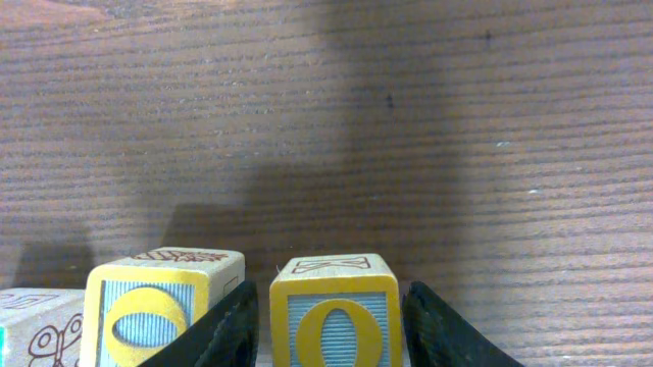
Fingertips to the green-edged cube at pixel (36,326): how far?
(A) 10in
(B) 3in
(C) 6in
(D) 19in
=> (B)
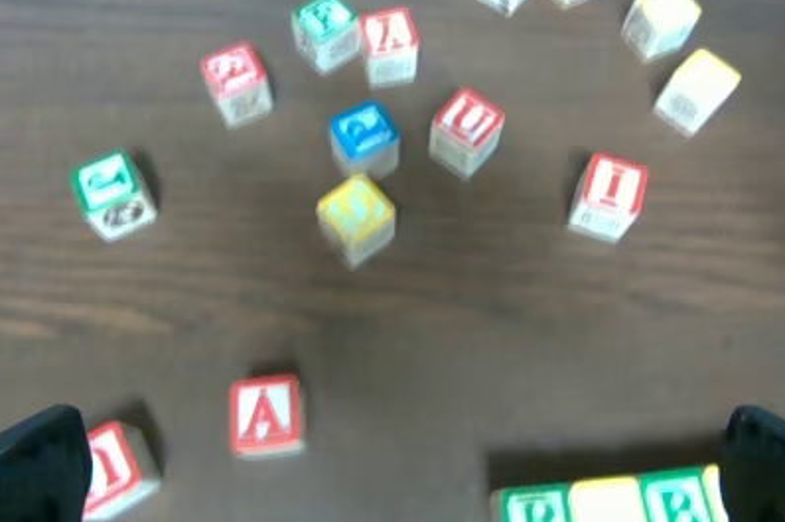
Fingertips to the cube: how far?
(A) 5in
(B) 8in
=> (B)
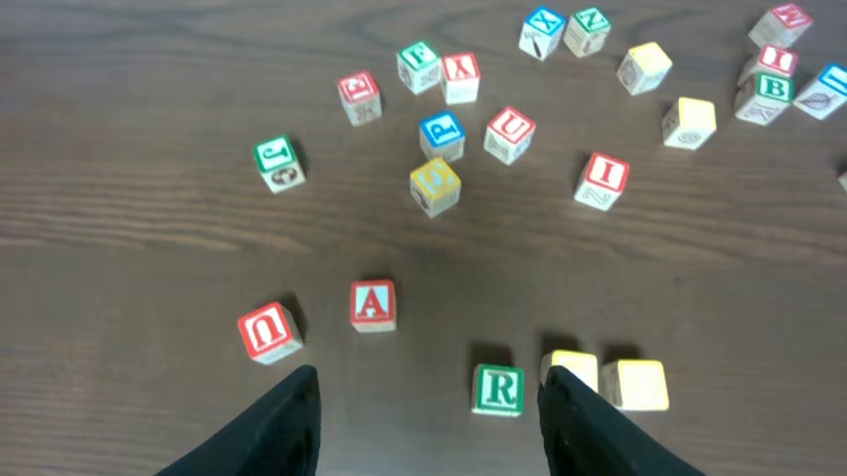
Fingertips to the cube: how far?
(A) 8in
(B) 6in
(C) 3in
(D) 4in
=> (A)
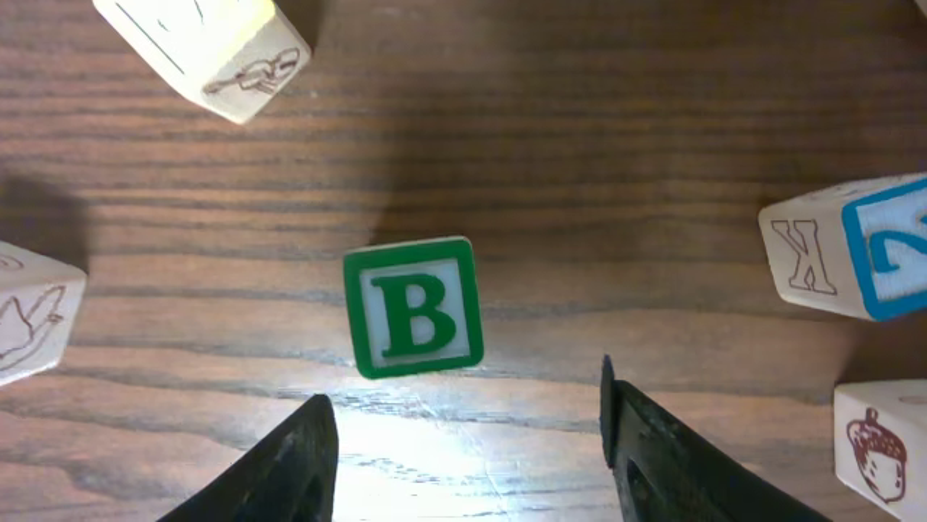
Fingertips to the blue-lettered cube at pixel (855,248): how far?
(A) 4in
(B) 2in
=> (A)
